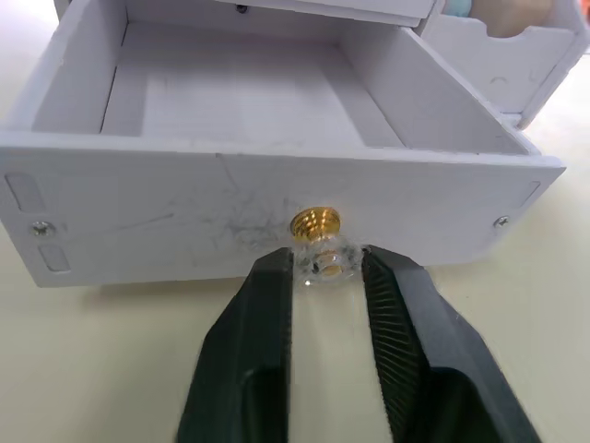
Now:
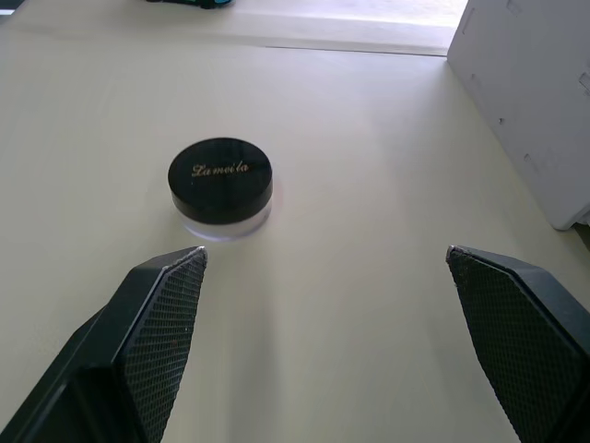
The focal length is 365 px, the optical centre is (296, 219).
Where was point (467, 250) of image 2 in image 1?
on the gripper
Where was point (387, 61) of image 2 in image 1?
out of view
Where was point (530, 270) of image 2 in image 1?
on the gripper
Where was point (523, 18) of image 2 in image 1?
out of view
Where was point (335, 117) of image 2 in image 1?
out of view
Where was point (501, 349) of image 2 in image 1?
on the gripper
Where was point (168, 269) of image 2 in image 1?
on the gripper
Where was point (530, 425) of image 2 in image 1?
on the gripper
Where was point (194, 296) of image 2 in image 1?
on the gripper
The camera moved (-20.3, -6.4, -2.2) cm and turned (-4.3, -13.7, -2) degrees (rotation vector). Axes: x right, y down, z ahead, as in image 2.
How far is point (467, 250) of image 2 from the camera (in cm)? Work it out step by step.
In image 1: it moves with the camera, so can't triangulate
Depth ≈ 9.3 cm
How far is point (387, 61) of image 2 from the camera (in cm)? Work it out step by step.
In image 1: out of view, so can't triangulate
Depth ≈ 31.8 cm
